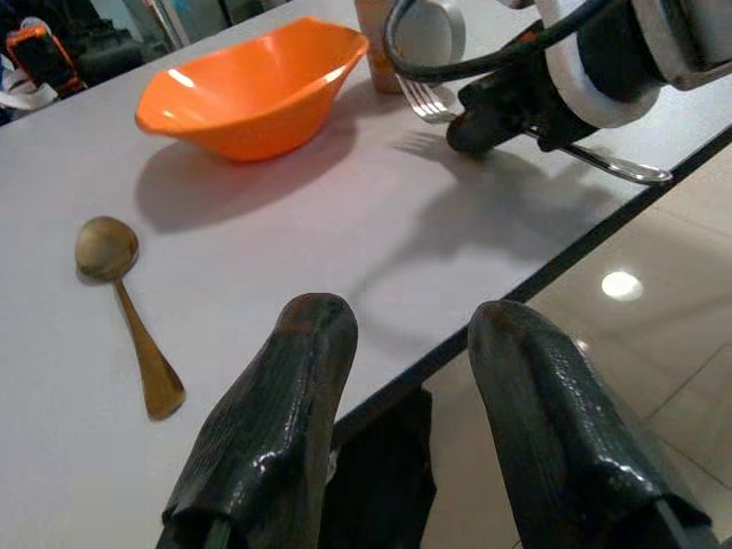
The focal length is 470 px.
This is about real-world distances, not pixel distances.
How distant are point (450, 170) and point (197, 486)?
0.843 feet

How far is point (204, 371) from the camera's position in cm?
21.9

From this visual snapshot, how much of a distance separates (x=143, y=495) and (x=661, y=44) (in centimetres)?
25.4

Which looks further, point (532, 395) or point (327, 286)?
point (327, 286)

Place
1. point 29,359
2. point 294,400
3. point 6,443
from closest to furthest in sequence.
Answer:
1. point 294,400
2. point 6,443
3. point 29,359

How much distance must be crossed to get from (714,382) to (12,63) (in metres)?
1.38

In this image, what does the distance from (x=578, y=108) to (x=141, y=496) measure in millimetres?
239

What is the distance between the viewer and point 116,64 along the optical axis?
768mm

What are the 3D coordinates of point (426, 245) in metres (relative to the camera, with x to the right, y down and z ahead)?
(0.028, -0.016, 0.246)

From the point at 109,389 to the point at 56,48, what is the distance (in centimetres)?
79.8

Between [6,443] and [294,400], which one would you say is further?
[6,443]

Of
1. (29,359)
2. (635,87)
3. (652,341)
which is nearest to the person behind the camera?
(635,87)

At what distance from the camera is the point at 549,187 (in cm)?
25.3

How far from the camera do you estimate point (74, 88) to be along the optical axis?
77.2cm

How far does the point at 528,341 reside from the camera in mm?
75

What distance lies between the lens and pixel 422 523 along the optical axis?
76.4 cm

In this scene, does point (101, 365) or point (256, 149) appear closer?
point (101, 365)

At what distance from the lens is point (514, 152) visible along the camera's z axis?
0.28 m

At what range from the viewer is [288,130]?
1.077 ft

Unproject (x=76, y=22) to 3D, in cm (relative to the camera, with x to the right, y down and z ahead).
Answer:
(-59.3, -50.8, 92.5)

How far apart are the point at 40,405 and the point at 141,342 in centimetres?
5.4

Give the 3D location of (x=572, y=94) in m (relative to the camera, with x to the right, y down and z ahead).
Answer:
(0.084, -0.076, 0.193)

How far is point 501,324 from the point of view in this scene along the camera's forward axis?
0.284 feet
